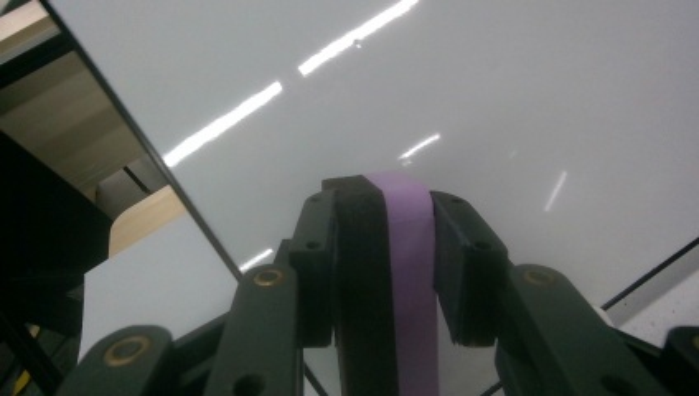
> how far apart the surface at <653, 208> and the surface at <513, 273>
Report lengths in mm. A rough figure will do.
approximately 147 mm
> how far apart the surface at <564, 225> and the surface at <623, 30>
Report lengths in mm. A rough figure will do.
approximately 91 mm
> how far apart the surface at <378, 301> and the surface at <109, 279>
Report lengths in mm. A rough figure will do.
approximately 332 mm
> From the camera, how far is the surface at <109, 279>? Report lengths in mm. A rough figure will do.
approximately 328 mm
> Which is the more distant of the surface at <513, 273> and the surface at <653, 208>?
the surface at <653, 208>
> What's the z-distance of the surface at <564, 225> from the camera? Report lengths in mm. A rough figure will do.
approximately 162 mm
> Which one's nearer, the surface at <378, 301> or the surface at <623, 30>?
the surface at <378, 301>
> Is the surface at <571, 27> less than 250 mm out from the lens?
yes
